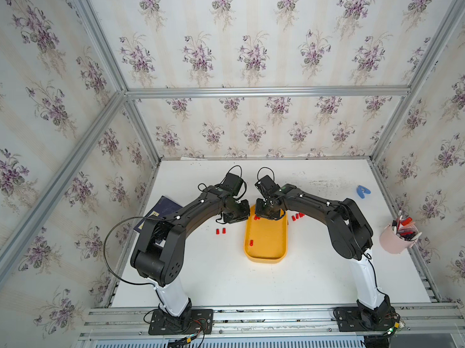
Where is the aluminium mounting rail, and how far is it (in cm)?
(423, 319), 76.6 cm
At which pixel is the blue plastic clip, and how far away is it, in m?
(361, 190), 1.084 m
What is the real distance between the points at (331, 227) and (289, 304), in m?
0.386
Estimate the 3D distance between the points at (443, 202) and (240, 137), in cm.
89.8
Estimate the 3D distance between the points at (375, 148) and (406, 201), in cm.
32.3
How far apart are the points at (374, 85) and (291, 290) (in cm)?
89.3
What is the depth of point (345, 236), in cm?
54.8
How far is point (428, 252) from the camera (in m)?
0.913
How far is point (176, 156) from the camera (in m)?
1.251
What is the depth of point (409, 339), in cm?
72.8
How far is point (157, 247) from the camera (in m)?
0.504
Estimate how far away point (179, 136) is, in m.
1.162
